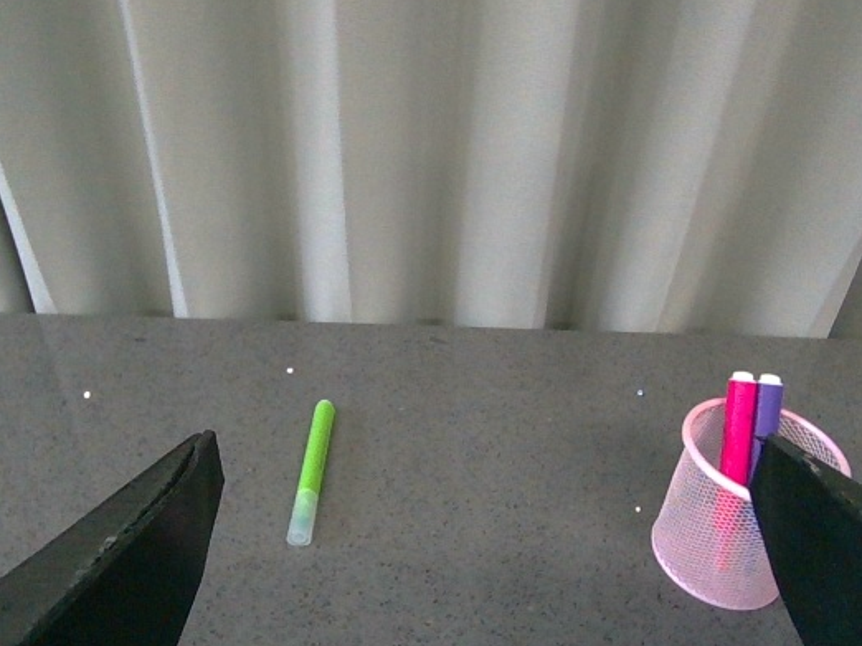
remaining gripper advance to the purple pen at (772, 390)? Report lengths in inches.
7.9
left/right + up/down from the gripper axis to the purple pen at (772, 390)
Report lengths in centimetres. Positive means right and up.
[17.6, -13.4]
